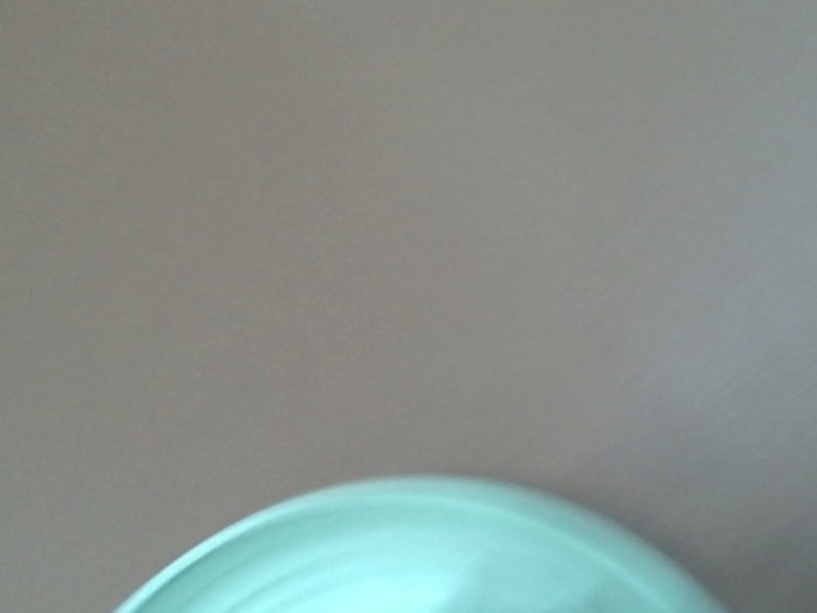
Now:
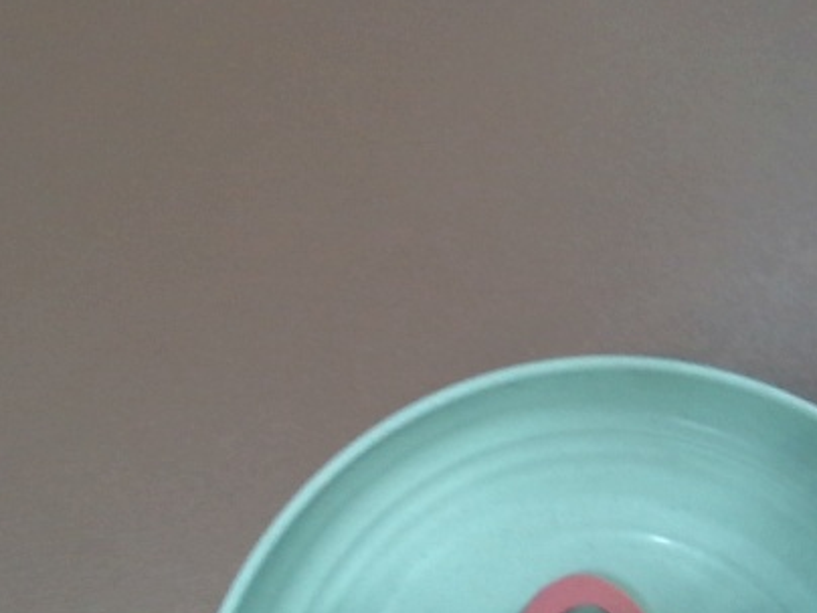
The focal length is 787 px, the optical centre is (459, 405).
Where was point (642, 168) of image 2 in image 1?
[450, 291]
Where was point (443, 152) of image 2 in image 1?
[268, 284]
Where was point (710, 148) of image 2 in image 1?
[514, 269]
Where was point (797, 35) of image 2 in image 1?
[595, 158]
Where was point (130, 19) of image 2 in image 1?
out of view
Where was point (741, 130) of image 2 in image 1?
[542, 250]
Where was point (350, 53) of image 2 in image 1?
[185, 193]
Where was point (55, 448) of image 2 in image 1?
out of view
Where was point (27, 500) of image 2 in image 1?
out of view
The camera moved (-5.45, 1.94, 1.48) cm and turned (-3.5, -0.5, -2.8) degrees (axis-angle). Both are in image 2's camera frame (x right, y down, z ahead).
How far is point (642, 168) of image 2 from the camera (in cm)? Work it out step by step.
Match in image 1: (450, 291)
Lens distortion: small
With the camera's turn undone = (450, 291) rotated by (3.5, 0.5, 2.8) degrees = (464, 241)
Shift in x = 464 - 642 = -178 px
Pixels from centre = 464 - 459 = 5 px
Depth = (focal length · move right - pixels from centre · move ahead) / shift = (787 · (-5.45) - 5 · 1.48) / (-178) = (-4289.15 - 7.4) / (-178) = -4296.55 / (-178) = 24.1 cm
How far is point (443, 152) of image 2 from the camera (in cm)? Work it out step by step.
Match in image 1: (268, 284)
Lens distortion: small
With the camera's turn undone = (268, 284) rotated by (3.5, 0.5, 2.8) degrees = (280, 225)
Shift in x = 280 - 443 = -163 px
Pixels from centre = 280 - 459 = -179 px
Depth = (focal length · move right - pixels from centre · move ahead) / shift = (787 · (-5.45) - (-179) · 1.48) / (-163) = (-4289.15 - (-264.92)) / (-163) = -4024.23 / (-163) = 24.7 cm
